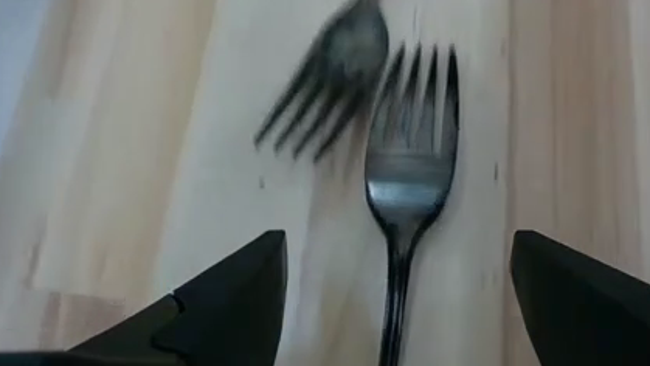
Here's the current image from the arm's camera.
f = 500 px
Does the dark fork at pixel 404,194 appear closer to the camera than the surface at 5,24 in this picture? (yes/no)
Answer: Yes.
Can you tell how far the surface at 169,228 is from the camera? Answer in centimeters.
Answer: Approximately 14.9 centimetres.
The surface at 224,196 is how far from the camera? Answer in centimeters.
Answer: I'd estimate 14.8 centimetres.
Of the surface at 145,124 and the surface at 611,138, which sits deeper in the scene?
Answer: the surface at 145,124
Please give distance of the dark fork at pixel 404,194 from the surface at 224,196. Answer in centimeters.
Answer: Close to 5.2 centimetres.
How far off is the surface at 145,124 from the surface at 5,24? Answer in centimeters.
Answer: Roughly 5.9 centimetres.
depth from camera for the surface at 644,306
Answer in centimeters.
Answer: The camera is 6.8 centimetres from the surface at 644,306.
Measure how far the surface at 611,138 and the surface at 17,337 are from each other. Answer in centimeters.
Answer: Roughly 17.4 centimetres in a straight line.
